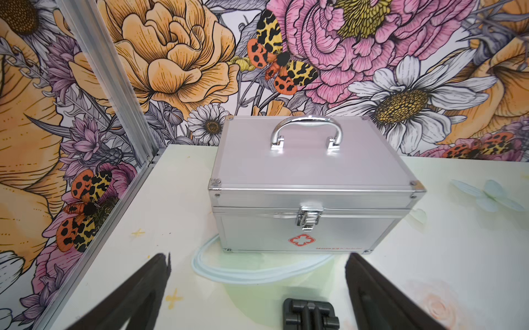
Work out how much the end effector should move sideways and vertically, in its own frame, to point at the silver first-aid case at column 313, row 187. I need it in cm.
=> right by 6.3, down by 3.6
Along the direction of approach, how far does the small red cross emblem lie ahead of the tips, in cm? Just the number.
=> 14.3
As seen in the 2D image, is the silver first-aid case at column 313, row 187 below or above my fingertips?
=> above
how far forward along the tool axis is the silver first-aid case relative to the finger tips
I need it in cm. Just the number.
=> 11.6
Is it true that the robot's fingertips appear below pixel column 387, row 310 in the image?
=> no
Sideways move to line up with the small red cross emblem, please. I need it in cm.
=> right by 6.5
